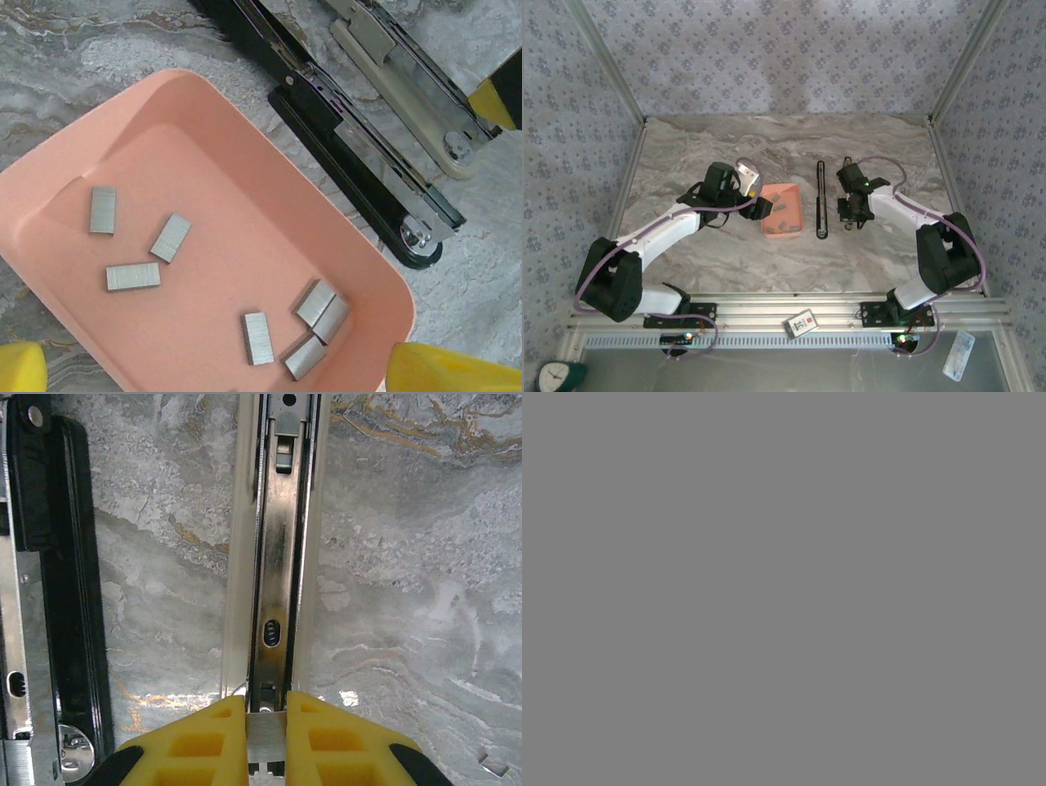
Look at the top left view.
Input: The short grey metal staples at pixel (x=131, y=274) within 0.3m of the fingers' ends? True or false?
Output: true
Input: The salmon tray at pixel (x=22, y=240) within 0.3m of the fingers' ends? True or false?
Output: true
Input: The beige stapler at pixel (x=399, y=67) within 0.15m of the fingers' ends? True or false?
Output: false
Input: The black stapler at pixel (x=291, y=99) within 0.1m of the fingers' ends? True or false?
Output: false
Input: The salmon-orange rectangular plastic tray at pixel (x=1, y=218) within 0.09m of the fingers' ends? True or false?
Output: false
